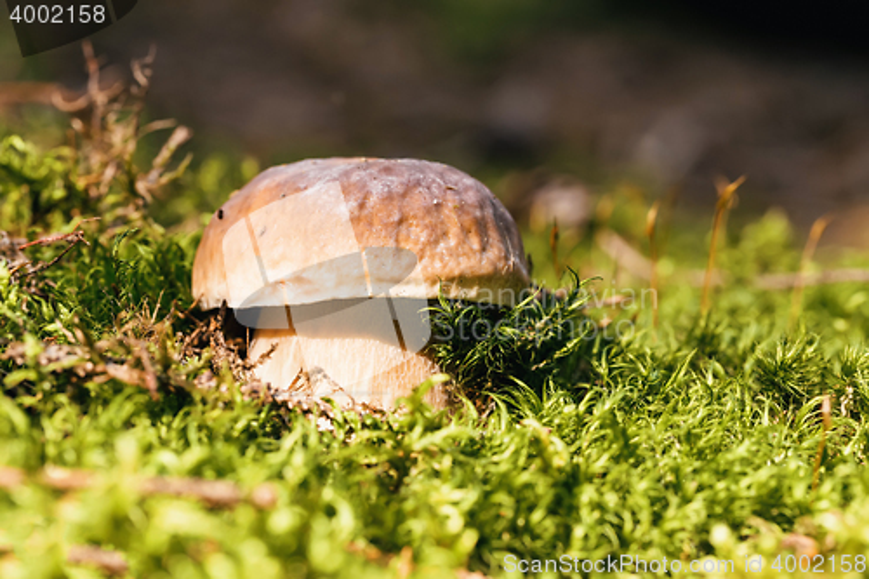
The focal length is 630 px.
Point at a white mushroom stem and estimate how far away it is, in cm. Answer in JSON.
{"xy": [343, 367], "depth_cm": 13.5}
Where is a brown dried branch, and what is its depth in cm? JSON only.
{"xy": [65, 251], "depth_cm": 13.8}
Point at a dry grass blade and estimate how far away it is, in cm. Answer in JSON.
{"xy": [716, 226], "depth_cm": 17.2}
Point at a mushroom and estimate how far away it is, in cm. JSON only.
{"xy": [353, 270], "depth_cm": 12.2}
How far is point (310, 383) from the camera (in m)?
0.14
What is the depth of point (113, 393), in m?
0.12
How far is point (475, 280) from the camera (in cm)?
12.9
